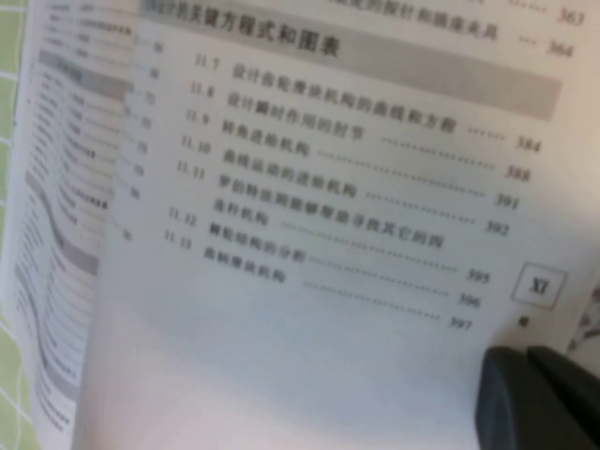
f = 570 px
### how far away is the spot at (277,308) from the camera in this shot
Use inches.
5.2 inches from the camera.

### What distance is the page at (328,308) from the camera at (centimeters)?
Around 12.9 centimeters.

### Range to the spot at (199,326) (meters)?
I'd say 0.139 meters.

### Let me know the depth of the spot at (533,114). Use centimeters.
It's 11.3 centimeters away.

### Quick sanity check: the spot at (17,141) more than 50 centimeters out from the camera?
no

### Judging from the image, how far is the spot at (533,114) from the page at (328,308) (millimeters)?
I'd say 59 millimeters.

